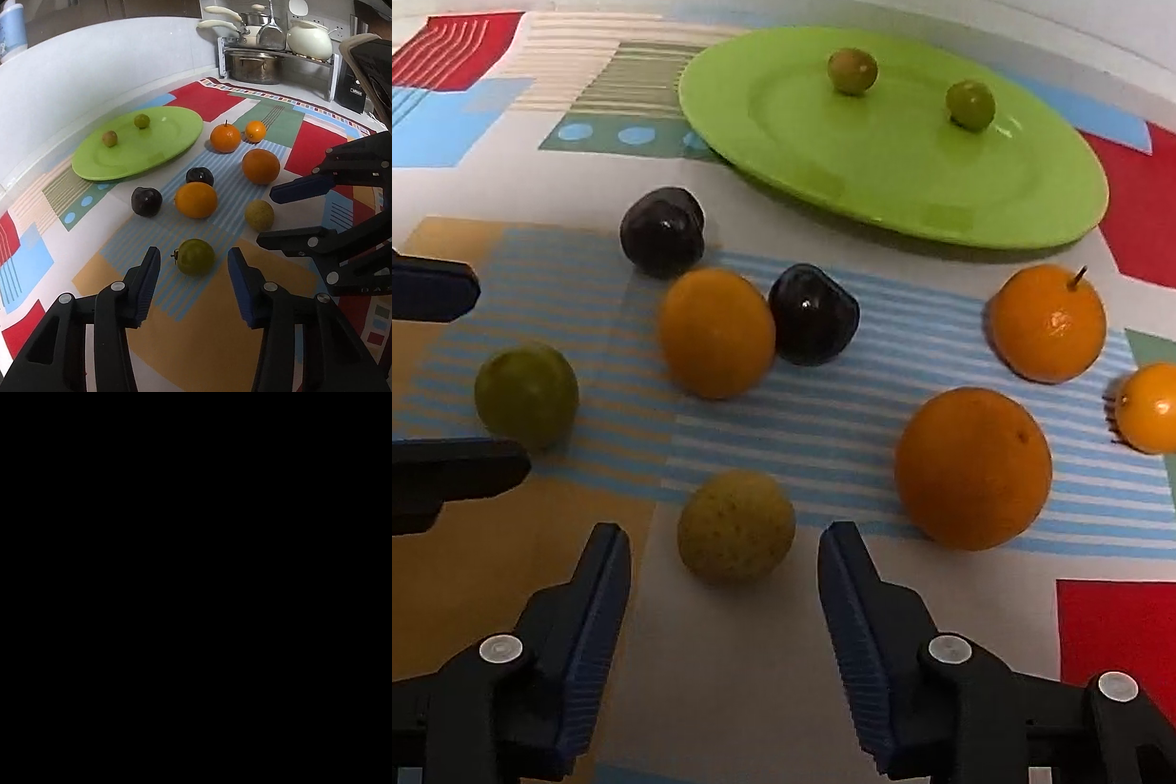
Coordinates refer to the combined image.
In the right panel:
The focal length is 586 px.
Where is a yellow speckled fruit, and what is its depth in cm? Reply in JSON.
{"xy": [736, 524], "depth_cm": 12.2}
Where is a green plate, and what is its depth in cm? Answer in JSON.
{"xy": [1029, 194], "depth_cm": 23.1}
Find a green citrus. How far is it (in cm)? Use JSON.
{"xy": [527, 395], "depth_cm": 14.0}
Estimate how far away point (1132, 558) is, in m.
0.139
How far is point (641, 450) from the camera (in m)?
0.155
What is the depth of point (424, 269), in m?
0.130
